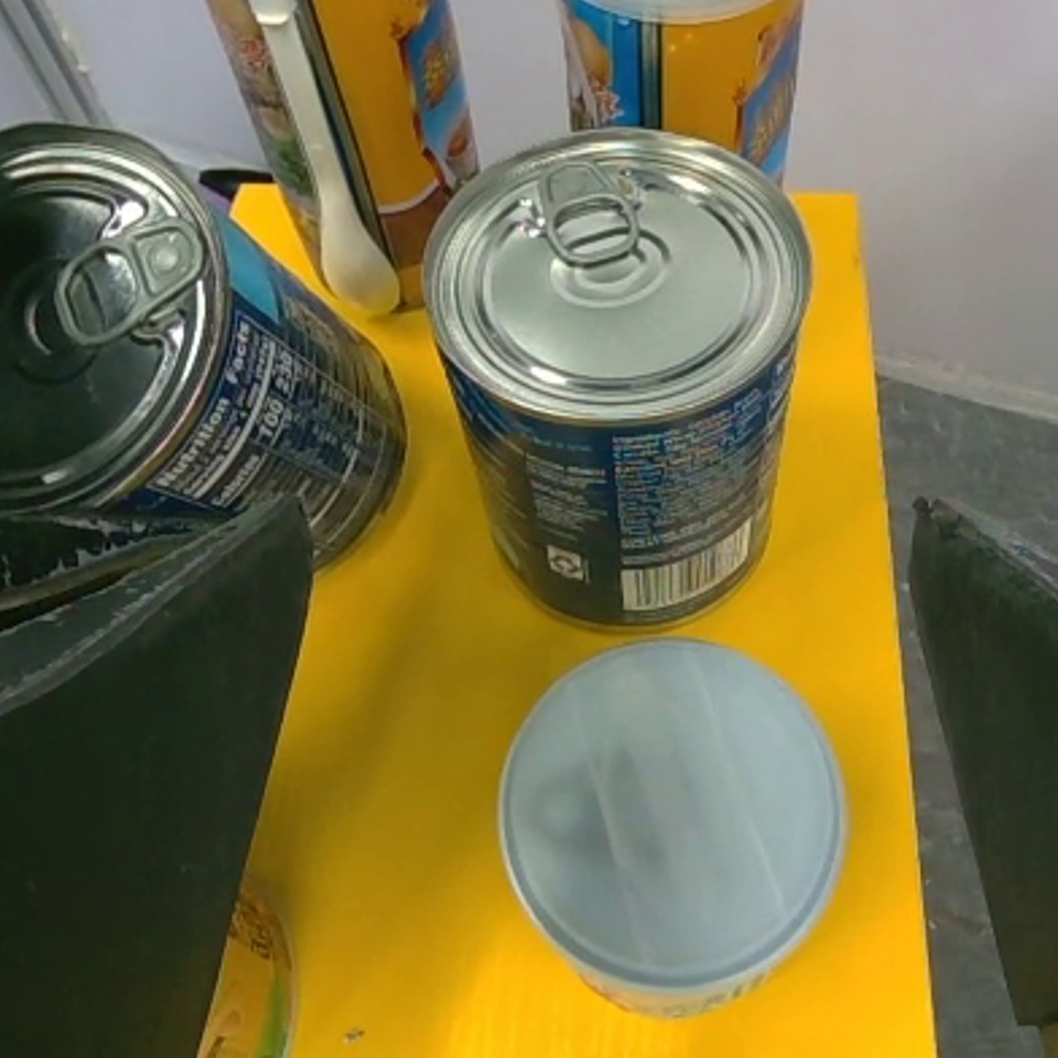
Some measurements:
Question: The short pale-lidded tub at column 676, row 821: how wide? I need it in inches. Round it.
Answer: 3 in

